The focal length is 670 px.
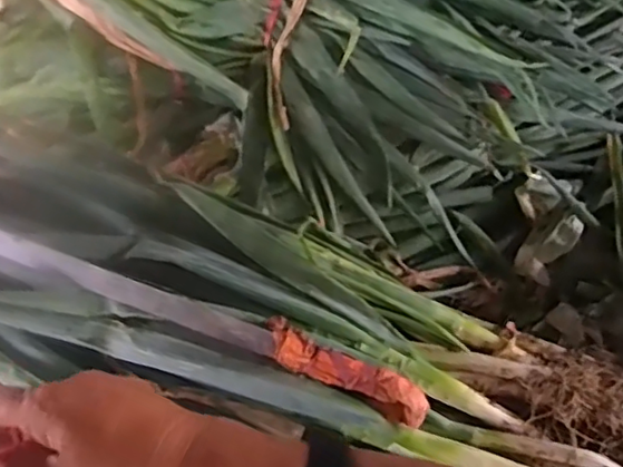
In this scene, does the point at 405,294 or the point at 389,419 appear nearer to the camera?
the point at 389,419

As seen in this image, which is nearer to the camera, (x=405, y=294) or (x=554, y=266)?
(x=405, y=294)

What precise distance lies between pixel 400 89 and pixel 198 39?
0.269m

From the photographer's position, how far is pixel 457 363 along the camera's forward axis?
778mm

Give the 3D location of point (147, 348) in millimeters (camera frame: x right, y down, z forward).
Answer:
(-170, 123, 704)

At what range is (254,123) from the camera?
3.003ft

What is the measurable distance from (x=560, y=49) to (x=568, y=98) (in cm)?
8.5

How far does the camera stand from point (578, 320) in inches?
35.67

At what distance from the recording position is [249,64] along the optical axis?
0.916 metres

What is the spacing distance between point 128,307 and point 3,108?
42.9 centimetres

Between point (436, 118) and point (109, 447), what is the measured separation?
2.381ft

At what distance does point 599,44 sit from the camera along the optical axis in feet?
3.401

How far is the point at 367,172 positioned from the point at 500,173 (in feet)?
0.720

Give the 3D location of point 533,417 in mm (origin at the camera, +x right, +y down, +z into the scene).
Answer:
(260, 216, 740)

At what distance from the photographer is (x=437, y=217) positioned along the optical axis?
954 millimetres

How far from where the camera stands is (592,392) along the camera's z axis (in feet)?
2.440

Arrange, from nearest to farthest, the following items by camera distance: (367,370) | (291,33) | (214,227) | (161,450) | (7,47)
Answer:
1. (161,450)
2. (367,370)
3. (214,227)
4. (291,33)
5. (7,47)

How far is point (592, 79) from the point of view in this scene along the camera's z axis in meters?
1.026

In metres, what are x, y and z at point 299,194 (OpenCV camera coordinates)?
(-0.014, -0.050, 0.937)

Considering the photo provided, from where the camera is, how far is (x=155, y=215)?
0.787 metres

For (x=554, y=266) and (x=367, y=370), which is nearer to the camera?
(x=367, y=370)

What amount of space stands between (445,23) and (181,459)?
2.301 feet

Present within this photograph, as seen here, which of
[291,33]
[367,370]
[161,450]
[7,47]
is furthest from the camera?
[7,47]
